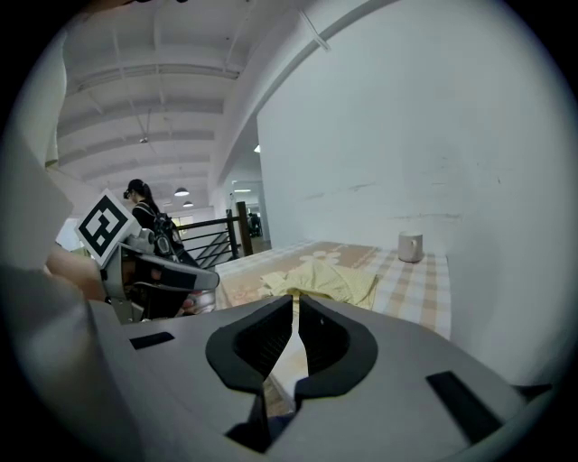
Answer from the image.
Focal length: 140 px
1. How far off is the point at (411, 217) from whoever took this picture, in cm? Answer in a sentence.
In this image, the depth of the point at (411, 217) is roughly 42.9 centimetres.
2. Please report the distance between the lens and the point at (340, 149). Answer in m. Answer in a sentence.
The point at (340, 149) lies at roughly 0.622 metres from the camera.
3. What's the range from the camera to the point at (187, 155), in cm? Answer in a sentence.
The z-distance from the camera to the point at (187, 155) is 382.6 centimetres.
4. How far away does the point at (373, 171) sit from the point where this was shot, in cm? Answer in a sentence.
The point at (373, 171) is at a depth of 51.9 centimetres.
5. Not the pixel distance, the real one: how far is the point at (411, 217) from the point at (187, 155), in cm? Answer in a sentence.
As the crow flies, the point at (411, 217) to the point at (187, 155) is 604.8 centimetres.
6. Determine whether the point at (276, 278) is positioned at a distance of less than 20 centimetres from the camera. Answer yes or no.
No.
